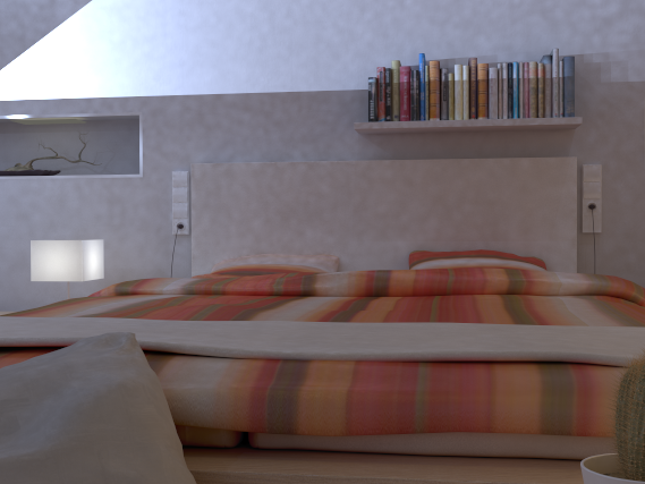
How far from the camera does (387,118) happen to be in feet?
13.9

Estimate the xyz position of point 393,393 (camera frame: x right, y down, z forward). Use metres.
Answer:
(0.11, 0.23, 1.50)

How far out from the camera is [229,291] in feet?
11.1

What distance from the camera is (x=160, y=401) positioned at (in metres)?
1.42

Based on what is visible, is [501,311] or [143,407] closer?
[143,407]

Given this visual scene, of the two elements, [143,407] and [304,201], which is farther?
[304,201]

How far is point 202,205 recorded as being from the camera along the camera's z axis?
443cm

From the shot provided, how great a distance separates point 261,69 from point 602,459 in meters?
3.49

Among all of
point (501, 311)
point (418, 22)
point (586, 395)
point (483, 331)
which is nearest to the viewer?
point (586, 395)

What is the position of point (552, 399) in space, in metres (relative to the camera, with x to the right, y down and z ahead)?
(0.33, 0.23, 1.47)

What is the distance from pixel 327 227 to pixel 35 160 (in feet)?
4.94

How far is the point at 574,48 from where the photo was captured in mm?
4320

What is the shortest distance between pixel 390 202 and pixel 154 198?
1082 mm

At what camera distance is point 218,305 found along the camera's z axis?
2504mm

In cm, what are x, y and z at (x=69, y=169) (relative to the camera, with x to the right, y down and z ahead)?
(-125, -36, 492)

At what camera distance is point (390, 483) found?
1.40 metres

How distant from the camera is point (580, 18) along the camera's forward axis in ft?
14.2

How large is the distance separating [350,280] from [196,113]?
155 cm

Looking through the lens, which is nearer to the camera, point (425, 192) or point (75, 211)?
point (425, 192)

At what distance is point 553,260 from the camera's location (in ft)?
13.9

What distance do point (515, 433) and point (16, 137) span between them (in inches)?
156

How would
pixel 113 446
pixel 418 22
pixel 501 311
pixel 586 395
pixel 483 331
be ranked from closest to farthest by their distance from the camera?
pixel 113 446 → pixel 586 395 → pixel 483 331 → pixel 501 311 → pixel 418 22

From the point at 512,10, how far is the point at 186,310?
2.49m
